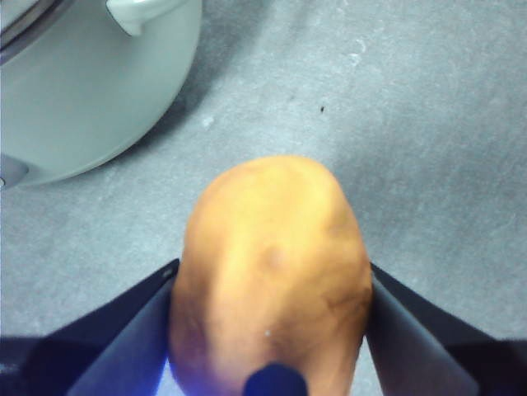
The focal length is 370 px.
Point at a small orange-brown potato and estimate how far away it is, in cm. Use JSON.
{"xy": [273, 284], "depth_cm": 8.6}
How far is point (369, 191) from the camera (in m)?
0.265
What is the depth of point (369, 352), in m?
0.247
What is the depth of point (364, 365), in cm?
24.6
